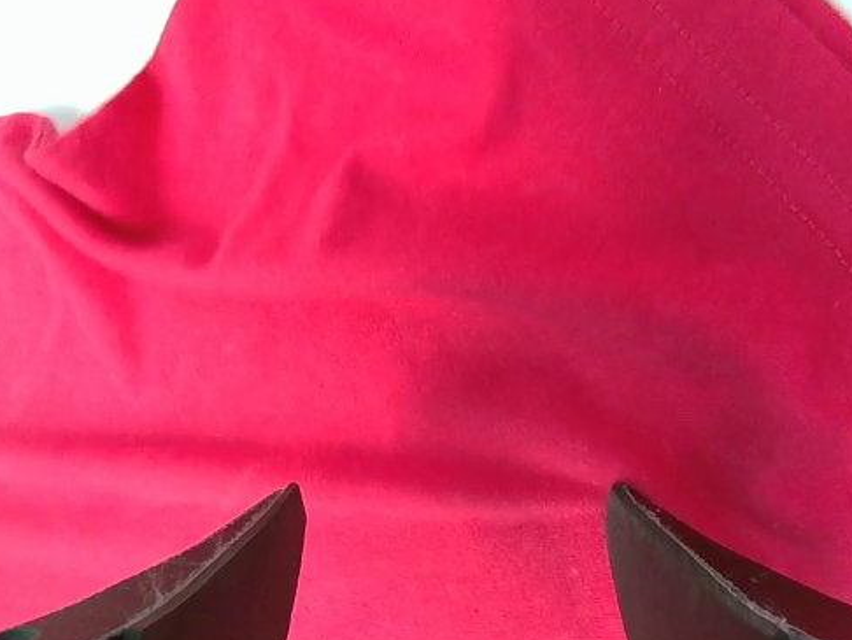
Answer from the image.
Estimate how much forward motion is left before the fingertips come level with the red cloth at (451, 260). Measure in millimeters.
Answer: 45
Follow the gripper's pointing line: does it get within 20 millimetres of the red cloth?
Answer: nope
